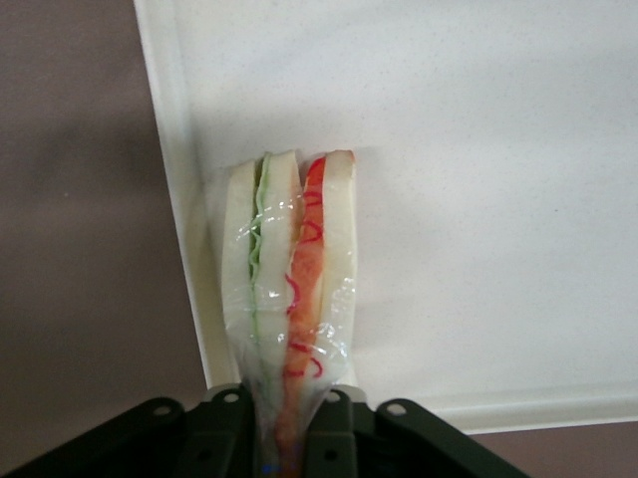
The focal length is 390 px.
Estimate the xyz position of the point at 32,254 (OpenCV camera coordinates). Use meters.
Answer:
(-0.135, 0.005, 0.179)

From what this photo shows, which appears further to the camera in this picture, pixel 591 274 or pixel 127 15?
pixel 591 274

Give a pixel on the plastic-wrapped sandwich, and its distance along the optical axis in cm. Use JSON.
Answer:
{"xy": [291, 264], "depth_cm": 13.1}

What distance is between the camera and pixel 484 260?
0.635 ft

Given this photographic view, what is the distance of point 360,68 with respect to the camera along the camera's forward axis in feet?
0.52

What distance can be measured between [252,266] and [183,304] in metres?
0.08

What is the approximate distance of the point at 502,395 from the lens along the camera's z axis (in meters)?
0.23

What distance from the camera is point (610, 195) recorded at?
184 millimetres

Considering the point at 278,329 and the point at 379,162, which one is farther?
the point at 379,162

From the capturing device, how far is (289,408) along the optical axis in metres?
0.11

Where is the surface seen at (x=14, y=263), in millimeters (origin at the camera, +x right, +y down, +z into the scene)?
(-144, 9, 181)

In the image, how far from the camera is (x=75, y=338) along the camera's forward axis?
19.8 centimetres

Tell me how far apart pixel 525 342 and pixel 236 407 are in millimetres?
172

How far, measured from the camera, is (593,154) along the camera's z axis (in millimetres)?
176

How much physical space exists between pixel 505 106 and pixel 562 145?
0.03m

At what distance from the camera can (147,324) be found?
19.7 centimetres

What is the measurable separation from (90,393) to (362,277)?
0.534ft

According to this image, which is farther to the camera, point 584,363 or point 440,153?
point 584,363
